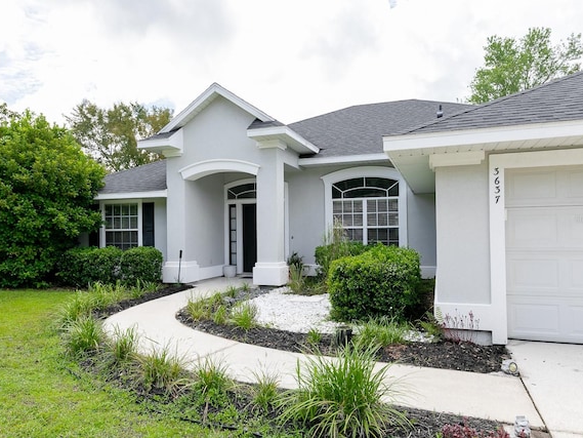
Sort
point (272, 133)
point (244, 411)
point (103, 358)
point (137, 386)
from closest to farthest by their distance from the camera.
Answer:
1. point (244, 411)
2. point (137, 386)
3. point (103, 358)
4. point (272, 133)

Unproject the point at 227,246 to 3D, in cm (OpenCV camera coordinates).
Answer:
(-220, 95, 1322)

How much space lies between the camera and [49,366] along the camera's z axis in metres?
4.70

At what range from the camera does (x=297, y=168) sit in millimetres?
11746

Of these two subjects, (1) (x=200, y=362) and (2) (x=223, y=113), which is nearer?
(1) (x=200, y=362)

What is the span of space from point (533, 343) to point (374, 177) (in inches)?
267

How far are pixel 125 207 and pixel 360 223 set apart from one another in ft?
25.9

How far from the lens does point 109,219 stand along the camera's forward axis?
1313 centimetres

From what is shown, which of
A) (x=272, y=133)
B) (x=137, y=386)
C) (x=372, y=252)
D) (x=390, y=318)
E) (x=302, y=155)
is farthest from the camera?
(x=302, y=155)

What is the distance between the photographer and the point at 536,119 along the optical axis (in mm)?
4889

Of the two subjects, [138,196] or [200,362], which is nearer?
[200,362]

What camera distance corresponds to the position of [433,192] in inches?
425

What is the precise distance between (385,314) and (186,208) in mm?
7062

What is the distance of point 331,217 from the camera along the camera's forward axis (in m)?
11.7

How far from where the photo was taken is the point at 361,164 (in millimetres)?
11437

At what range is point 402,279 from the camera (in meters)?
6.27

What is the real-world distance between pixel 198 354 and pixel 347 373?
2.35 m

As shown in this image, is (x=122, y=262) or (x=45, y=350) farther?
(x=122, y=262)

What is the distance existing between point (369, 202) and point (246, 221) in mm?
4250

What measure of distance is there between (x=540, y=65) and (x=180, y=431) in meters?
34.1

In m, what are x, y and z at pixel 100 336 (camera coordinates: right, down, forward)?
(-2.71, 1.67, 5.40)

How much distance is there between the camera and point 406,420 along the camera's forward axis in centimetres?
312

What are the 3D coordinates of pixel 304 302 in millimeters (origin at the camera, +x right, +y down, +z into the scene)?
(296, 1838, 8498)
